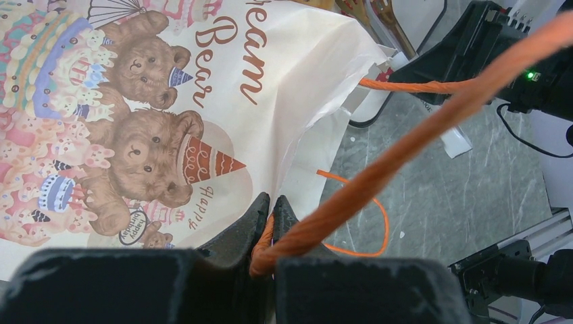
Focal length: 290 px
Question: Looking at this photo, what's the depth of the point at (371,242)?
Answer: The point at (371,242) sits about 41 cm away.

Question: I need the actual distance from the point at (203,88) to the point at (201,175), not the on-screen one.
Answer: Looks like 9 cm.

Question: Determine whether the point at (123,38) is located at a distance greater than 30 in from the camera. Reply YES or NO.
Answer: NO

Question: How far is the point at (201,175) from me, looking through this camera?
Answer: It's 28 cm away.

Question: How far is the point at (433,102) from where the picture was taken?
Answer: Somewhere near 32 cm.

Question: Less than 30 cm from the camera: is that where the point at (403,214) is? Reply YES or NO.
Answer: NO

